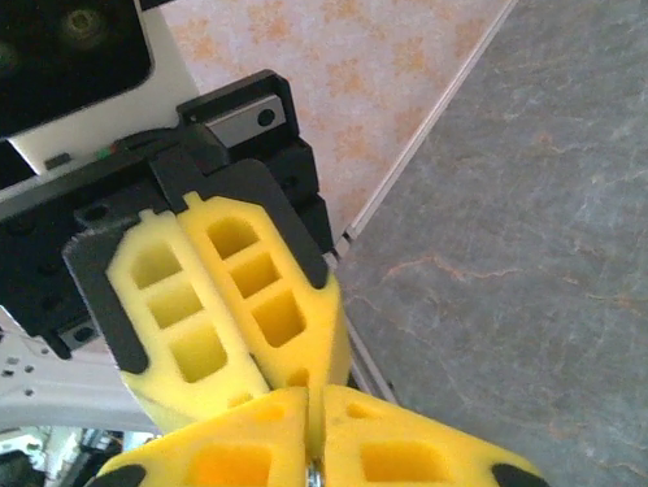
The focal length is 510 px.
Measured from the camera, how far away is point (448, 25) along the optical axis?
67.4cm

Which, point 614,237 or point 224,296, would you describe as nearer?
point 224,296

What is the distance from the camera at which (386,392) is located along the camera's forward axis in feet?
1.647

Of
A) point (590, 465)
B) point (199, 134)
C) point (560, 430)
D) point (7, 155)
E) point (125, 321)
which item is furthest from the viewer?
point (560, 430)

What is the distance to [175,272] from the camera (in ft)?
0.390

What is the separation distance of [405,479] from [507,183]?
0.448m

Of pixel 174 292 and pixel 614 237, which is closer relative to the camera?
pixel 174 292

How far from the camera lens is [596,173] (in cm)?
40.7

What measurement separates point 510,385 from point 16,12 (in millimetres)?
396

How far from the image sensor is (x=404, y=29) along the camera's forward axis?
0.660 m

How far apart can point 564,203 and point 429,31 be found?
1.176 feet

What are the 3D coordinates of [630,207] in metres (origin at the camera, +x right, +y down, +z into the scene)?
(0.225, -0.027, 0.373)

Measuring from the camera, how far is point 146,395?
0.331ft

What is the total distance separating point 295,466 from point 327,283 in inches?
2.09

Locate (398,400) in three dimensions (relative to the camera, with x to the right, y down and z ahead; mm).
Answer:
(69, 147, 485)

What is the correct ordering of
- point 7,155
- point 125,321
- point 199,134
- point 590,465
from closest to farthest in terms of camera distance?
point 125,321, point 199,134, point 7,155, point 590,465

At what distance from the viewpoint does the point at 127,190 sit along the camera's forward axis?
12.9 centimetres

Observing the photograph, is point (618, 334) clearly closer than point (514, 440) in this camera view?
Yes

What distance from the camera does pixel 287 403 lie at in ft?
0.273

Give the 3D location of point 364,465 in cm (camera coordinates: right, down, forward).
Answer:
(0.5, 3.0, 7.1)

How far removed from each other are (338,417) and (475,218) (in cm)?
44.8

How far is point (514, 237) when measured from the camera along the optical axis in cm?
45.0
